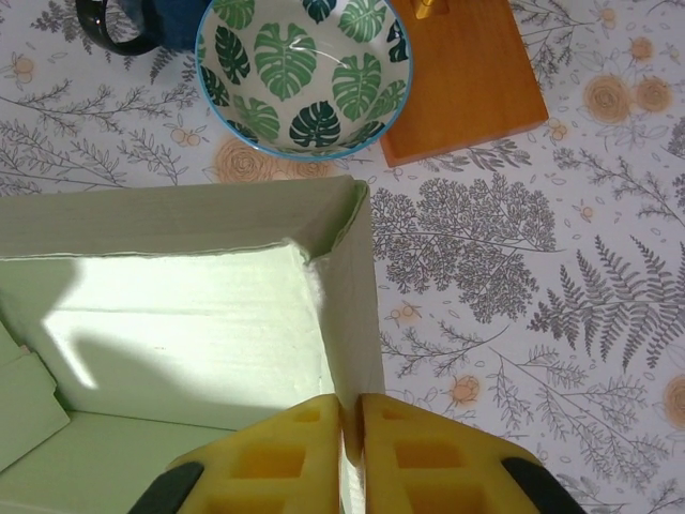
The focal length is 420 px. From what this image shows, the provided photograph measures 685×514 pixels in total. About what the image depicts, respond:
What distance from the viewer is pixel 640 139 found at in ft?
1.07

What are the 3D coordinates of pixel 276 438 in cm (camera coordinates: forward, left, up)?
(7.1, 1.2, -3.1)

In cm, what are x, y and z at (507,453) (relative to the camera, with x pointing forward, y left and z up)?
(6.4, -2.5, -3.1)

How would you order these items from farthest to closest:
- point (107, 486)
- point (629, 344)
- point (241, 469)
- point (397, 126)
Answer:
point (629, 344), point (397, 126), point (107, 486), point (241, 469)

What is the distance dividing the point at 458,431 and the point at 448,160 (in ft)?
0.84

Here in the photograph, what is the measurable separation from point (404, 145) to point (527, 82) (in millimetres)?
104

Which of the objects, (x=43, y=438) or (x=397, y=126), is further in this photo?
(x=397, y=126)

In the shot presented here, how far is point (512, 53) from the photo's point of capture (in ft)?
0.97

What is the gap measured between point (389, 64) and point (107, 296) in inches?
8.12

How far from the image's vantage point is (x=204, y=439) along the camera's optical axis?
157 mm

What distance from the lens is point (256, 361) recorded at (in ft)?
0.46

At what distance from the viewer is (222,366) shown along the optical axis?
0.475ft

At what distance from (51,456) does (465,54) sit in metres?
0.32

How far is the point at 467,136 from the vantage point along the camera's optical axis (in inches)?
11.28

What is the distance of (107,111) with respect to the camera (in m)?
0.27

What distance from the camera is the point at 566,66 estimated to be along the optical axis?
1.060ft

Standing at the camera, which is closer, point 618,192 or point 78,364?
point 78,364
